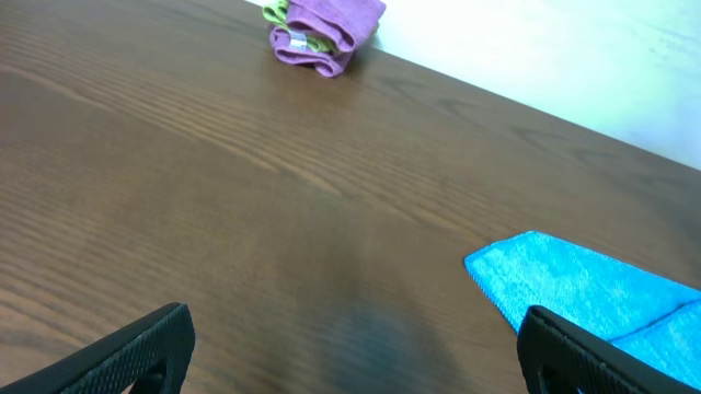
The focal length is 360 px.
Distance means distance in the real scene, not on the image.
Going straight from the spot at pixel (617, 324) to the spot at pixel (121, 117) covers 19 in.
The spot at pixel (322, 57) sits 18 in from the camera.
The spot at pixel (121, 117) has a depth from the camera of 13 in.
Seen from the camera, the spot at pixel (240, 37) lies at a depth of 19 in.
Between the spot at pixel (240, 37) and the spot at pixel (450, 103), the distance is 12 in.
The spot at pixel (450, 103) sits 20 in from the camera.
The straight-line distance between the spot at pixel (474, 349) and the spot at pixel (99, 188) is 12 in.
